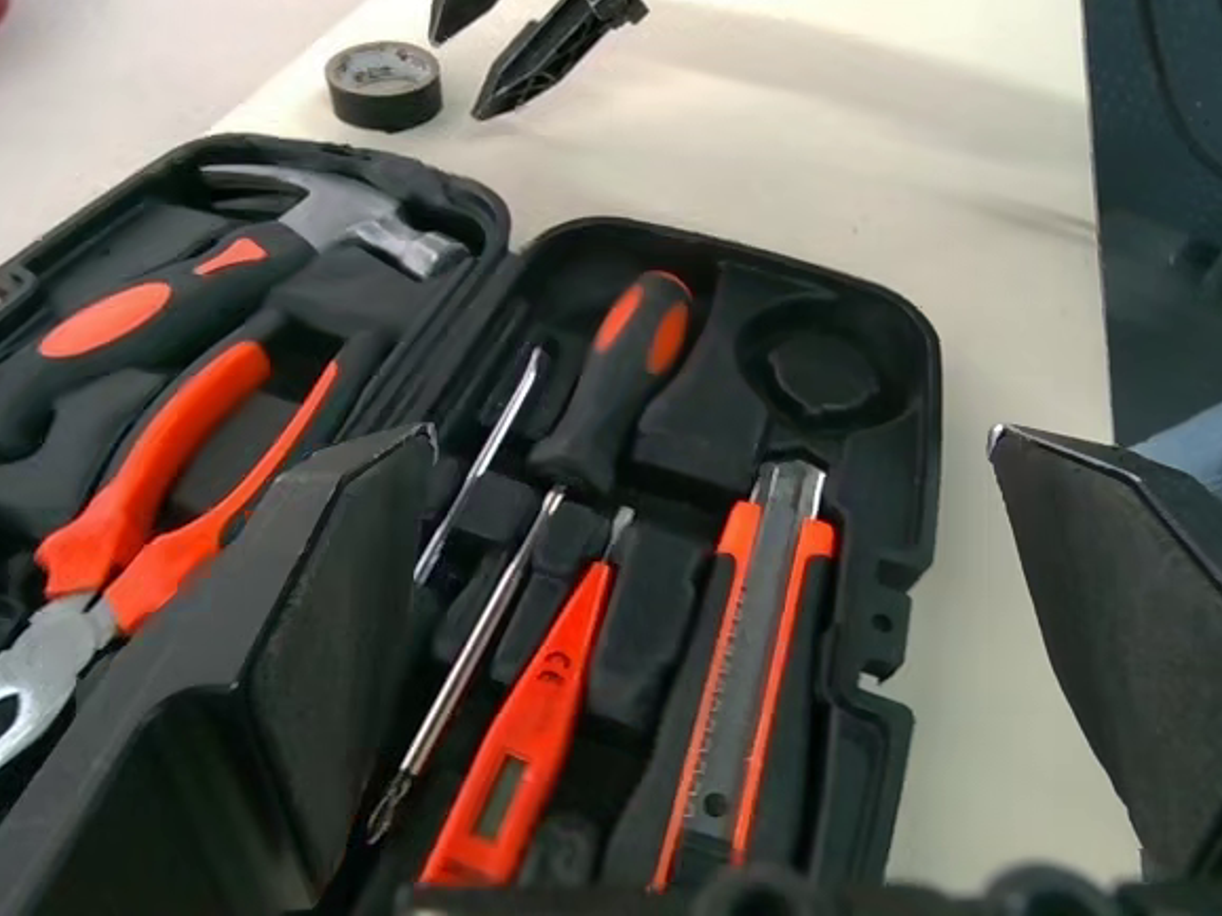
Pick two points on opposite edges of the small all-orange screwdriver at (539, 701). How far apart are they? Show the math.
Physical size ≈ 1.6 cm
Endpoints: (512, 689), (577, 720)
Size in the image = √((577 - 512)² + (720 - 689)²) = 72 px
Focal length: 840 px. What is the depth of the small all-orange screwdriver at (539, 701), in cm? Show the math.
Depth = focal length × physical size / size in the image = 840 × 1.6 / 72 = 18.7 cm
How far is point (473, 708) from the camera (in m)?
0.188
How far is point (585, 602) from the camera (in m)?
0.199
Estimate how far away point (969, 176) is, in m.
0.358
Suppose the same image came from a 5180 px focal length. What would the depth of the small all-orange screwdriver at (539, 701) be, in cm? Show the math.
Depth = focal length × physical size / size in the image = 5180 × 1.6 / 72 = 115.1 cm
